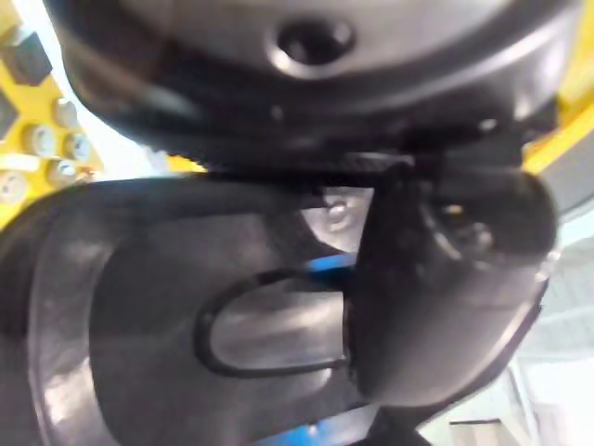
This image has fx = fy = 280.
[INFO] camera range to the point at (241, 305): 66 mm
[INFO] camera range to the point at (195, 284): 64 mm
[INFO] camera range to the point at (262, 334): 68 mm
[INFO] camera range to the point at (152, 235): 62 mm
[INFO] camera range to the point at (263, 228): 66 mm
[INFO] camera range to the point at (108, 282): 60 mm
